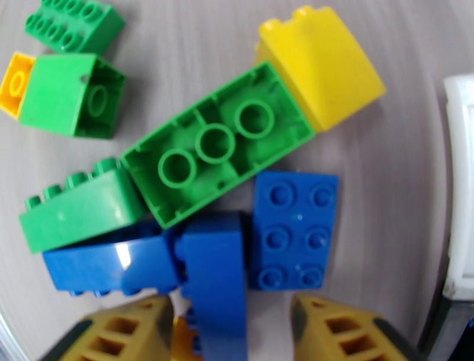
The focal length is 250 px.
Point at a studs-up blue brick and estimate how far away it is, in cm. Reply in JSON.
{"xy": [293, 232], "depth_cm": 9.0}
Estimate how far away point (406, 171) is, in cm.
10.7
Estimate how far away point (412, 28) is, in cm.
9.7
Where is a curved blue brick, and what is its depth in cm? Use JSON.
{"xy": [106, 265], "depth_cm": 7.9}
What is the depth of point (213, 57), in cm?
10.0
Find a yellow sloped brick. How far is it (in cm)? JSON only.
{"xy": [320, 66], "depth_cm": 7.2}
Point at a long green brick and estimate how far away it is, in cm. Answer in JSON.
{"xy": [216, 146], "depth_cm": 9.1}
